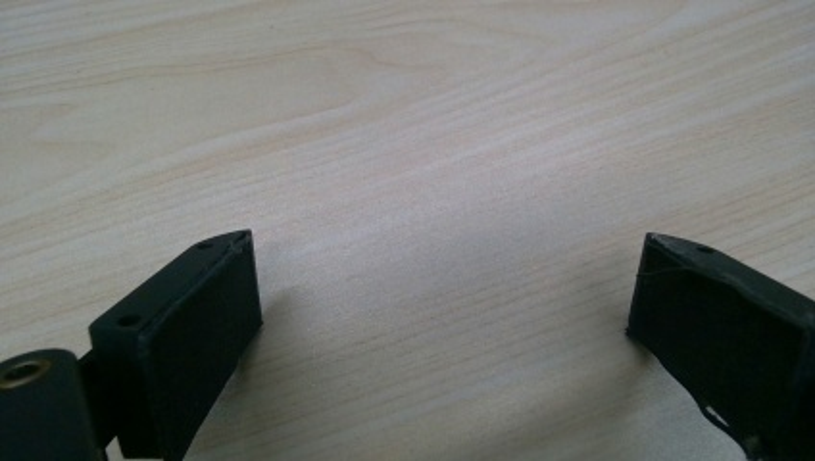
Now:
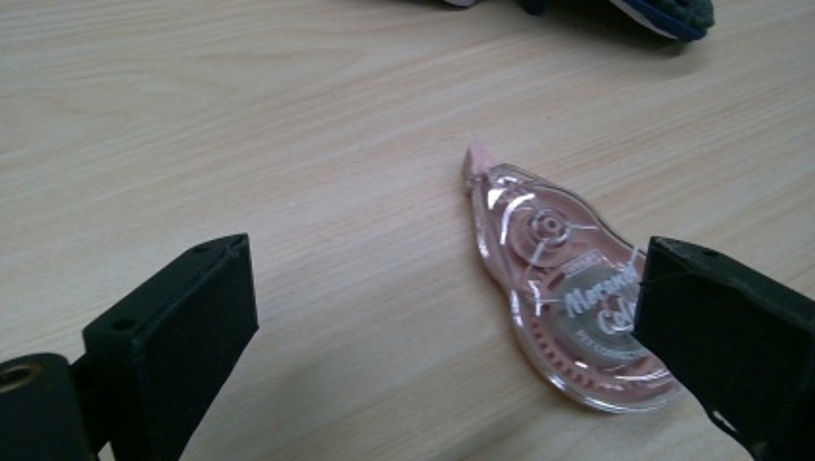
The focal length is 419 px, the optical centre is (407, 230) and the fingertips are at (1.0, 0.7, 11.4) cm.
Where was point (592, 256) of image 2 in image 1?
out of view
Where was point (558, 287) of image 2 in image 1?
out of view
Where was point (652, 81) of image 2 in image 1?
out of view
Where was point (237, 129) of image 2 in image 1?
[569, 89]
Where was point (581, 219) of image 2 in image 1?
out of view
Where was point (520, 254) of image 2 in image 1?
out of view
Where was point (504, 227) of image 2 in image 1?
out of view
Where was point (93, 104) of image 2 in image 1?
[403, 56]
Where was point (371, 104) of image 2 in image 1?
[717, 62]
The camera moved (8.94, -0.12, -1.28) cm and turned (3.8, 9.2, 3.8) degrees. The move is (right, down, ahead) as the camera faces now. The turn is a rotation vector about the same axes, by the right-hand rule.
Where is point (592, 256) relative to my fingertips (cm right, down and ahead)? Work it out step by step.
Match in image 1: out of view, so can't triangulate
Depth ≈ 12.6 cm
Right of the camera = (x − centre x) × depth ÷ focal length = (592 − 407) × 12.6 ÷ 419 = 5.6 cm
Down from the camera = (y − centre y) × depth ÷ focal length = (256 − 230) × 12.6 ÷ 419 = 0.8 cm
Offset = (right, down, depth) − fingertips = (5.6, 0.8, 12.6) − (1.0, 0.7, 11.4) = (4.6, 0.1, 1.2) cm
Between the fingers? maybe
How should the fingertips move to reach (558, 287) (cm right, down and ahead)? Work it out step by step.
Match in image 1: out of view, so can't triangulate
Depth ≈ 12.2 cm
Right of the camera = (x − centre x) × depth ÷ focal length = (558 − 407) × 12.2 ÷ 419 = 4.4 cm
Down from the camera = (y − centre y) × depth ÷ focal length = (287 − 230) × 12.2 ÷ 419 = 1.7 cm
Offset = (right, down, depth) − fingertips = (4.4, 1.7, 12.2) − (1.0, 0.7, 11.4) = (3.4, 1.0, 0.8) cm
Between the fingers? maybe
